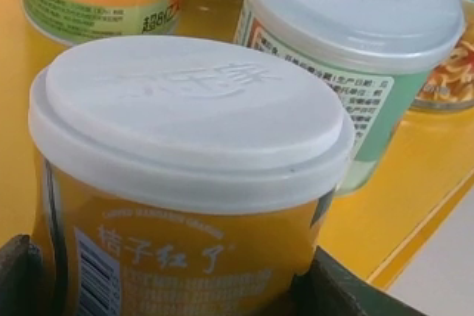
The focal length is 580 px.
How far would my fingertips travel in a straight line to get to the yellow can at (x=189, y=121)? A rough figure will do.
about 6 centimetres
